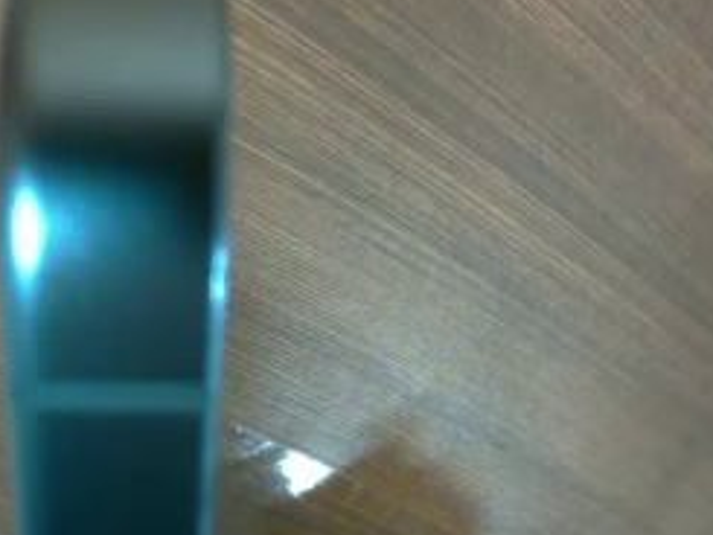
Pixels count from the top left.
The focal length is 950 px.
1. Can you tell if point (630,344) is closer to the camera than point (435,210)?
No.
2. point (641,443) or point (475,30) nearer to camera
point (475,30)
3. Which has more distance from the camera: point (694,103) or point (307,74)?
Point (694,103).
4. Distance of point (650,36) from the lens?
Roughly 45.8 cm.
